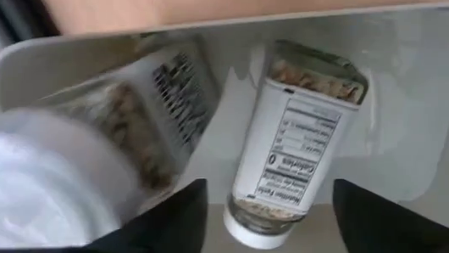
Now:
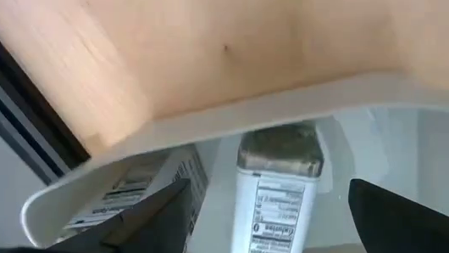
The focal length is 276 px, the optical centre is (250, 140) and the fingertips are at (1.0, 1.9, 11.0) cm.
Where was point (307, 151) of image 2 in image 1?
[348, 74]
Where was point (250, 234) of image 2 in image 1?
[263, 167]
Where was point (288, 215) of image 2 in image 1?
[313, 148]
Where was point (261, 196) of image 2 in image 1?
[287, 120]
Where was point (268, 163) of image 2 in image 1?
[305, 79]
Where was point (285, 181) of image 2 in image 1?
[319, 104]
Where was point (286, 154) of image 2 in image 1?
[326, 73]
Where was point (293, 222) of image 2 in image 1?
[316, 157]
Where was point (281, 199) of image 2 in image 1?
[309, 127]
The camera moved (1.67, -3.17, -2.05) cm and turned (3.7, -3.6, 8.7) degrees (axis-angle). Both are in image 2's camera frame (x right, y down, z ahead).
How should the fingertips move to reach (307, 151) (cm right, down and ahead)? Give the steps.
Match in image 1: (348, 74)
Lens distortion: small
Corrected for the turn = (348, 74) rotated by (-3.7, 3.6, -8.7) degrees = (356, 76)
Disparity in y = 76 - 151 = -75 px
Pixels from centre = 76 - 140 = -64 px
Depth = (focal length * move down - pixels from centre * move ahead) / disparity = (276 * (-3.17) - (-64) * (-2.05)) / (-75) = (-874.92 - 131.2) / (-75) = -1006.12 / (-75) = 13.4 cm
Right of the camera = (x - centre x) * depth / focal length = (307 - 250) * 13.4 / 276 = 2.8 cm
Down from the camera = (y - centre y) * depth / focal length = (151 - 140) * 13.4 / 276 = 0.5 cm
From the fingertips = (right, down, depth) - fingertips = (2.8, 0.5, 13.4) - (1.0, 1.9, 11.0) = (1.8, -1.4, 2.4) cm
Is that point where the fingertips would close? no
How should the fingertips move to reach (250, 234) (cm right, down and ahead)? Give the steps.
Match in image 1: (263, 167)
Lens distortion: small
Corrected for the turn = (263, 167) rotated by (-3.7, 3.6, -8.7) degrees = (286, 182)
Disparity in y = 182 - 234 = -52 px
Pixels from centre = 182 - 140 = 42 px
Depth = (focal length * move down - pixels from centre * move ahead) / disparity = (276 * (-3.17) - 42 * (-2.05)) / (-52) = (-874.92 - (-86.1)) / (-52) = -788.82 / (-52) = 15.2 cm
Right of the camera = (x - centre x) * depth / focal length = (250 - 250) * 15.2 / 276 = 0.0 cm
Down from the camera = (y - centre y) * depth / focal length = (234 - 140) * 15.2 / 276 = 5.2 cm
From the fingertips = (right, down, depth) - fingertips = (0.0, 5.2, 15.2) - (1.0, 1.9, 11.0) = (-1.0, 3.3, 4.2) cm
Is that point where the fingertips would close? no
